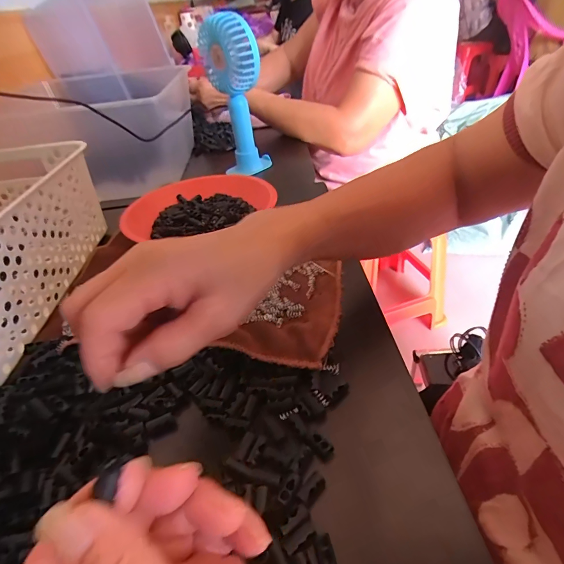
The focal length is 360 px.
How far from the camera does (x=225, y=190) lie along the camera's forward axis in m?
0.54

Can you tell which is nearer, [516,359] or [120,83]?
[516,359]

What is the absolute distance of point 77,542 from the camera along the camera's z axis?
11.4 centimetres

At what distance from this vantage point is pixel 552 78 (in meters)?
0.24

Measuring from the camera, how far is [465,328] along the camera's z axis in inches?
50.27

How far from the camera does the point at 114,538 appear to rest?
0.12 metres

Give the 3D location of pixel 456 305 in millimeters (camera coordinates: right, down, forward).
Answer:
(629, 86, 1278)

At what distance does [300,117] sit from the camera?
707mm

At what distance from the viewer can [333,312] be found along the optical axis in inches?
12.92

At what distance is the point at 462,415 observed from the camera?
339 mm

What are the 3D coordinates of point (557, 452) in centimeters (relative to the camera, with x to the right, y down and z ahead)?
(16.0, 9.9, 20.5)

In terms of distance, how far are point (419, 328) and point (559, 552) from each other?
1.09 meters

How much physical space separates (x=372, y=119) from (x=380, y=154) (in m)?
0.17

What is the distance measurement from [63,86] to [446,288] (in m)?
1.25

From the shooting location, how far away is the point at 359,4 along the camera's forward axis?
777mm

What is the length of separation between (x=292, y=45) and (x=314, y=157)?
38.5 centimetres

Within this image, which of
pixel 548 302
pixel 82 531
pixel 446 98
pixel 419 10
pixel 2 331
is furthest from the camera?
pixel 446 98

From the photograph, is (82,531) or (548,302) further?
(548,302)

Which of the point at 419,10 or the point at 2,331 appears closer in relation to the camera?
the point at 2,331

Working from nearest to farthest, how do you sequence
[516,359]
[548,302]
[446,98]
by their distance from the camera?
[548,302] → [516,359] → [446,98]

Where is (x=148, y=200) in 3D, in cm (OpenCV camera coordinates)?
(-18.9, -11.6, 52.2)

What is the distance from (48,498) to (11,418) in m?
0.07

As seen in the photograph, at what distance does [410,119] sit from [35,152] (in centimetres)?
70.8
